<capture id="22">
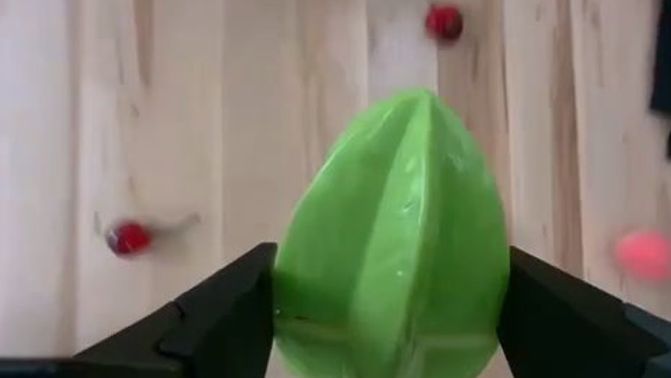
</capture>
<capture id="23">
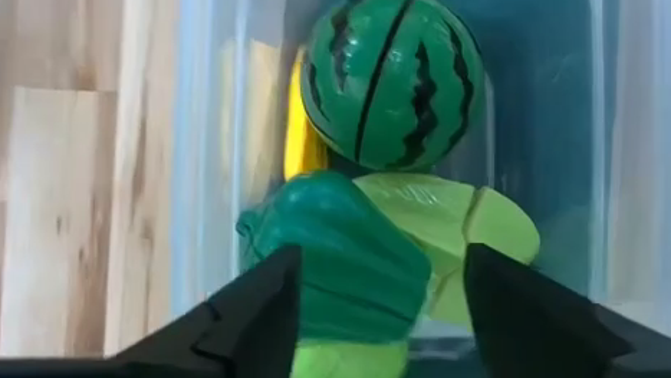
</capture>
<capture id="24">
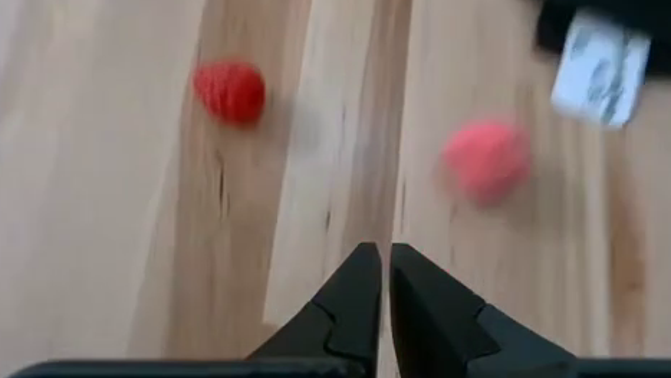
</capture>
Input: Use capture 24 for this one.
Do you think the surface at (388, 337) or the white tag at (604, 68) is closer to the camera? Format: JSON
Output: {"result": "surface at (388, 337)"}
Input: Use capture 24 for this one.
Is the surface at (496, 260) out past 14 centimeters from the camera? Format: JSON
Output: {"result": true}
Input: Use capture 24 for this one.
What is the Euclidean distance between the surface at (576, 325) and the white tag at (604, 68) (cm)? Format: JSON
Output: {"result_cm": 11.2}
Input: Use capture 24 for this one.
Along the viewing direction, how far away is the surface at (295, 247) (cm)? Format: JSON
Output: {"result_cm": 17.8}
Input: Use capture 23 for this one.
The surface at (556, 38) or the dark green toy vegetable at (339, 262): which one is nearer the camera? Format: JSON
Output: {"result": "dark green toy vegetable at (339, 262)"}
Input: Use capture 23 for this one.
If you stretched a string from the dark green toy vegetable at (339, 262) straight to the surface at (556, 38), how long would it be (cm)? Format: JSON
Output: {"result_cm": 10.8}
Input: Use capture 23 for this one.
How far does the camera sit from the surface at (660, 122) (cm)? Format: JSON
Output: {"result_cm": 18.5}
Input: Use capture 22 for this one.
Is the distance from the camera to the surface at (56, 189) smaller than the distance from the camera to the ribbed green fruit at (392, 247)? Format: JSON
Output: {"result": false}
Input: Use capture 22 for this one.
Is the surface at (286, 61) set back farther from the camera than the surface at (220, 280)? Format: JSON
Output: {"result": true}
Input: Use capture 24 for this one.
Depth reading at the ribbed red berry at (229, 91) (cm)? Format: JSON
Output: {"result_cm": 17.0}
